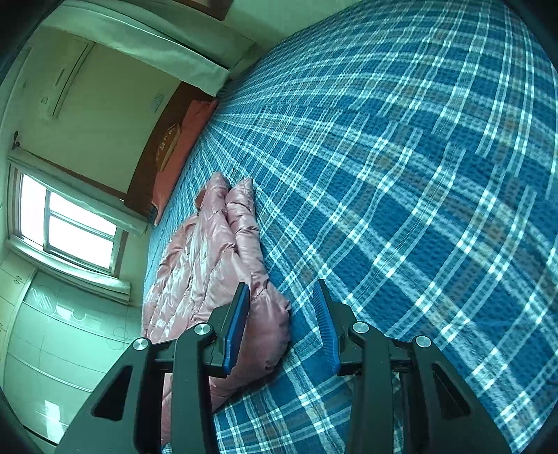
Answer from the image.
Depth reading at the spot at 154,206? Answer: 1.72 m
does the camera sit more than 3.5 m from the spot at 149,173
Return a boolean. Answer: False
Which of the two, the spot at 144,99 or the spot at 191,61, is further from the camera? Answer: The spot at 144,99
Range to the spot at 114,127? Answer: 1.31 m
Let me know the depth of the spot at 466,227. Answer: 0.09 m
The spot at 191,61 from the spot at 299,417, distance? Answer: 1.03 m
